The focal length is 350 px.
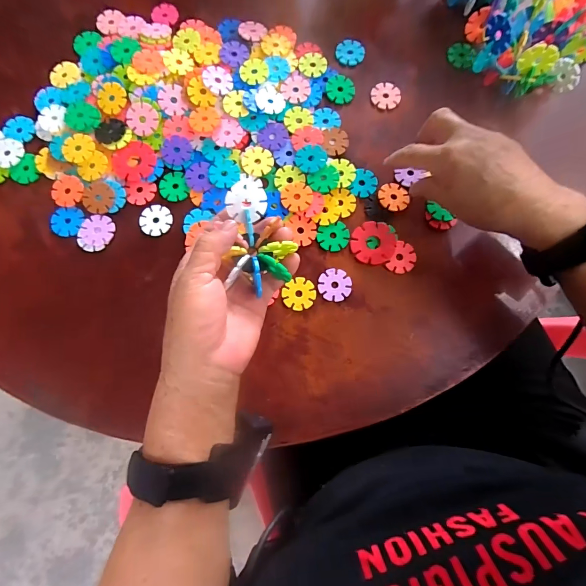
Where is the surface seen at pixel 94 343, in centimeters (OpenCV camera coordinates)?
(-18.9, 4.8, 33.8)

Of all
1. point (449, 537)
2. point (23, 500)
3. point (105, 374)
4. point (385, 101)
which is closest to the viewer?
point (449, 537)

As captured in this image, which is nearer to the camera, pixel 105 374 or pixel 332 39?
pixel 105 374

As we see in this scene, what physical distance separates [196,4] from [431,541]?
1.796 feet

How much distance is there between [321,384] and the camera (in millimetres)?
320

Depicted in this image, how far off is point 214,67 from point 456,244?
30.9 cm

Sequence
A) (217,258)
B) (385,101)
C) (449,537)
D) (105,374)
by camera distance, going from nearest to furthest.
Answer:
(449,537), (217,258), (105,374), (385,101)

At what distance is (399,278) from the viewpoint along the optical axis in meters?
0.344

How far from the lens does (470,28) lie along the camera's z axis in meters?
0.355

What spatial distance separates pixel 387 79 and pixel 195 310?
0.335 meters

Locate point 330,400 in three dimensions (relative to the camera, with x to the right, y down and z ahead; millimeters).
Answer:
(34, 96, 318)

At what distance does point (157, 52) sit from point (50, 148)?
0.493 ft

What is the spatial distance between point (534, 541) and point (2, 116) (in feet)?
1.832

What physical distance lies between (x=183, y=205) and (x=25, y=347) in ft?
0.635

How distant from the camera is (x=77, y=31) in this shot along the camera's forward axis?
1.286 feet

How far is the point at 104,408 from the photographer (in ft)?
1.084

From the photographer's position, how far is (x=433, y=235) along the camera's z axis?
0.354 meters

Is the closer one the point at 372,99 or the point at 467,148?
the point at 467,148

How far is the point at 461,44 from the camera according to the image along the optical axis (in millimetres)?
392

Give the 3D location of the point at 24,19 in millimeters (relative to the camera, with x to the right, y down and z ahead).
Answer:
(-292, -298, 386)

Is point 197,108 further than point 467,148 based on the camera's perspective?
Yes

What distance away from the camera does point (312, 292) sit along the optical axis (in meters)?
0.341

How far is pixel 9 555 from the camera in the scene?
787mm
